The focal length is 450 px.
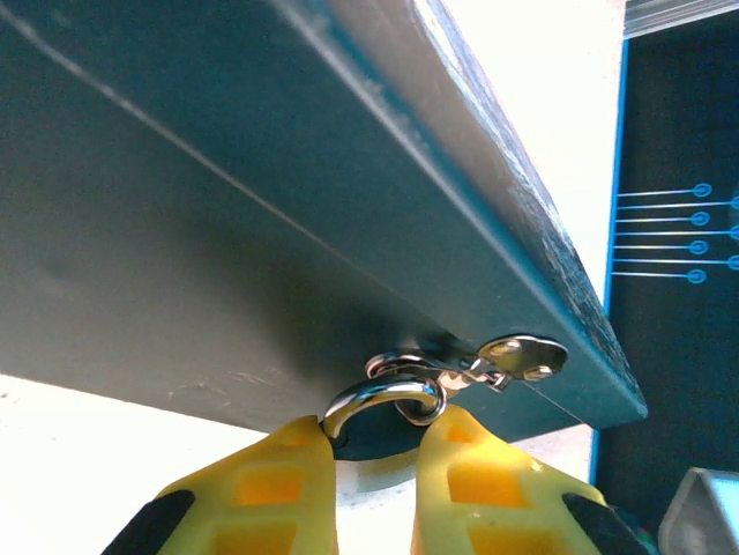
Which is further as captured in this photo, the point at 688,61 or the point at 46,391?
the point at 688,61

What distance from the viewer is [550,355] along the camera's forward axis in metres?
0.08

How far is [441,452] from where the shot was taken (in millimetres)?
73

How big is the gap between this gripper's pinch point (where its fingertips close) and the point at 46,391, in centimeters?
9.6

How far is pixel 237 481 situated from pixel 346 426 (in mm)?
24

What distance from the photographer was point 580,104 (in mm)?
464

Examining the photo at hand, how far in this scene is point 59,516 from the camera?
0.13m

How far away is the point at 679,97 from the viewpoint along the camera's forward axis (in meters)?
0.60

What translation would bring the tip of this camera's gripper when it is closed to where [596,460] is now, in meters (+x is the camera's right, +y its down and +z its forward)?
(0.299, 0.208, 0.495)

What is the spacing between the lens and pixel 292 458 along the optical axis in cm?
7.2

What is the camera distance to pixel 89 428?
0.13 meters

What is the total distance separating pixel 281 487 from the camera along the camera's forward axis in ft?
0.22

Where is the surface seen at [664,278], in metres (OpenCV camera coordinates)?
(0.384, 0.001, 0.579)

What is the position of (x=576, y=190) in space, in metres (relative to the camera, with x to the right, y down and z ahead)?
(0.216, -0.090, 0.465)

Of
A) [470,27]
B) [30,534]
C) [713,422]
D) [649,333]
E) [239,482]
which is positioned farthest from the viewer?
[649,333]

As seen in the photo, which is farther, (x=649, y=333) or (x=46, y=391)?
(x=649, y=333)

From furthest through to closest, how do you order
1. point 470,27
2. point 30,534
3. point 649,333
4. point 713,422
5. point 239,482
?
point 649,333 → point 713,422 → point 470,27 → point 30,534 → point 239,482

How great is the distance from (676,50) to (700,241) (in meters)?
0.27

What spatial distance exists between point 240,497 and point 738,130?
714 millimetres

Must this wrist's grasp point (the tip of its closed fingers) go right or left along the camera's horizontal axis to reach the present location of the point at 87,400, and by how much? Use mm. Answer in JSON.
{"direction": "left", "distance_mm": 85}

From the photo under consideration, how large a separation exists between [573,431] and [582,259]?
0.19 meters

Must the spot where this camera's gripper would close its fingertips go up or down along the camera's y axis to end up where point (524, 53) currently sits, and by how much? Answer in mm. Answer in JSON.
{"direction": "up", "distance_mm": 212}

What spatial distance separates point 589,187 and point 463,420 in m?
0.49

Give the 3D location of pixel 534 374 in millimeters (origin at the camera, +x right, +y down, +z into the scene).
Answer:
(31, 18, 84)

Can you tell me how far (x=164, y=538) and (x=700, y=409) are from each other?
65.6 centimetres

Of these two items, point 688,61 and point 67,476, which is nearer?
point 67,476

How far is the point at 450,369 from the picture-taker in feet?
0.29
